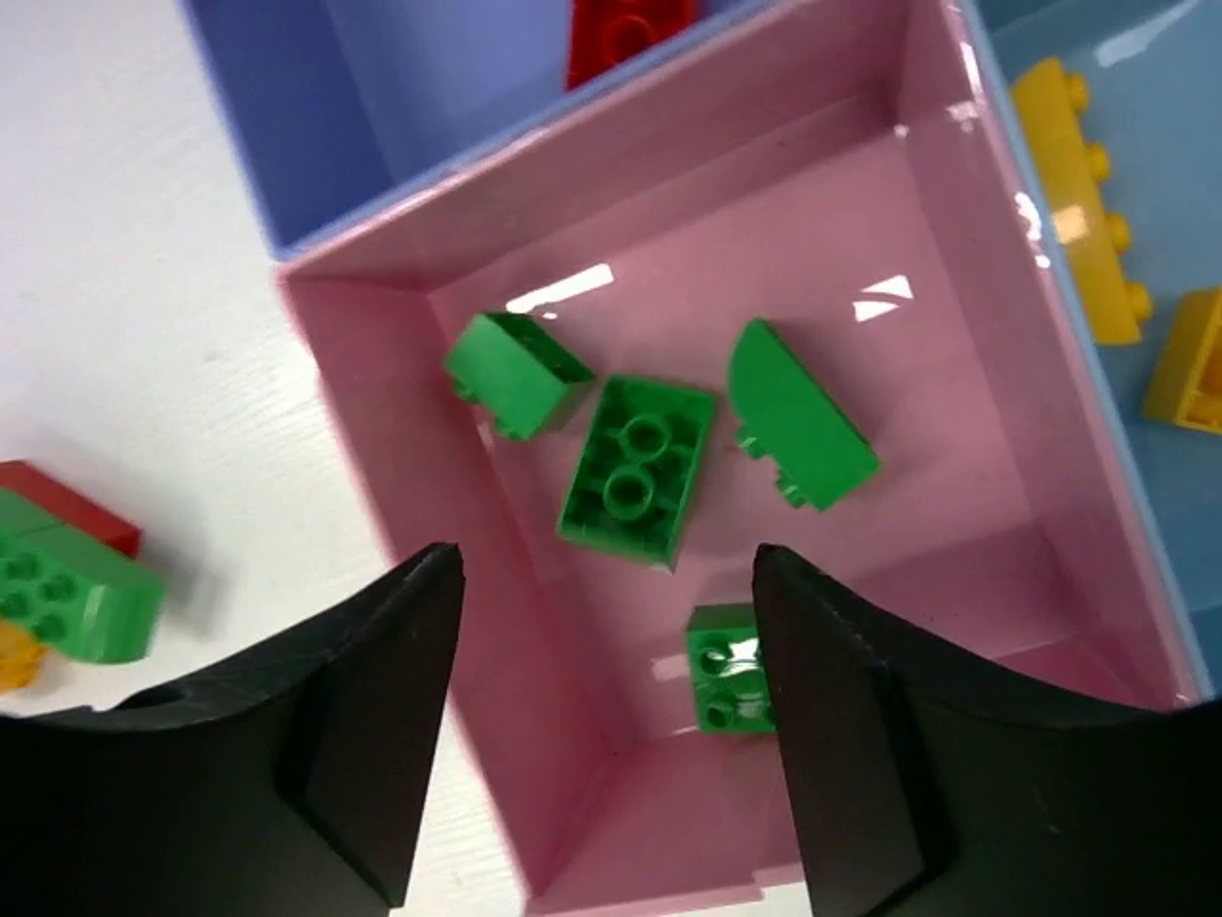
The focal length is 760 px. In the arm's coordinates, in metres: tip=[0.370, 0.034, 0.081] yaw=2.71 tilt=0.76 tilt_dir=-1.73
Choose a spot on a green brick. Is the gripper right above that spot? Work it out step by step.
Green brick: at (634, 482)
Where the gripper would land: (657, 508)
Offset right in the picture ~ -0.006 m
Offset up in the picture ~ 0.007 m
Picture right, in the arm's axes = (cos(yaw), sin(yaw)) = (cos(2.71), sin(2.71)) = (-0.908, 0.418)
Picture up, in the arm's axes = (-sin(yaw), cos(yaw)) = (-0.418, -0.908)
Move = offset right * picture right + offset up * picture up = -0.006 * (-0.908, 0.418) + 0.007 * (-0.418, -0.908) = (0.003, -0.009) m
Target = tip + move = (0.370, 0.034) + (0.003, -0.009) = (0.373, 0.025) m
Distance to move = sqrt(0.003**2 + (-0.009)**2) = 0.009 m
Lined up (within 0.02 m)? 0.009 < 0.02, so yes
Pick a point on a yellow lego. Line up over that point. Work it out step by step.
Yellow lego: at (1051, 96)
Where the gripper would land: (657, 508)
Offset right in the picture ~ 0.087 m
Offset up in the picture ~ 0.094 m
Picture right, in the arm's axes = (cos(yaw), sin(yaw)) = (cos(2.71), sin(2.71)) = (-0.908, 0.418)
Picture up, in the arm's axes = (-sin(yaw), cos(yaw)) = (-0.418, -0.908)
Move = offset right * picture right + offset up * picture up = 0.087 * (-0.908, 0.418) + 0.094 * (-0.418, -0.908) = (-0.118, -0.049) m
Target = tip + move = (0.370, 0.034) + (-0.118, -0.049) = (0.252, -0.015) m
Distance to move = sqrt((-0.118)**2 + (-0.049)**2) = 0.128 m
Already lined up (within 0.02 m)? 0.128 >= 0.02, so no
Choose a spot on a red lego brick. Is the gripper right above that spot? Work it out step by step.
Red lego brick: at (613, 29)
Where the gripper would land: (657, 508)
Offset right in the picture ~ -0.012 m
Offset up in the picture ~ 0.122 m
Picture right, in the arm's axes = (cos(yaw), sin(yaw)) = (cos(2.71), sin(2.71)) = (-0.908, 0.418)
Picture up, in the arm's axes = (-sin(yaw), cos(yaw)) = (-0.418, -0.908)
Move = offset right * picture right + offset up * picture up = -0.012 * (-0.908, 0.418) + 0.122 * (-0.418, -0.908) = (-0.040, -0.116) m
Target = tip + move = (0.370, 0.034) + (-0.040, -0.116) = (0.330, -0.082) m
Distance to move = sqrt((-0.040)**2 + (-0.116)**2) = 0.123 m
Lined up (within 0.02 m)? 0.123 >= 0.02, so no
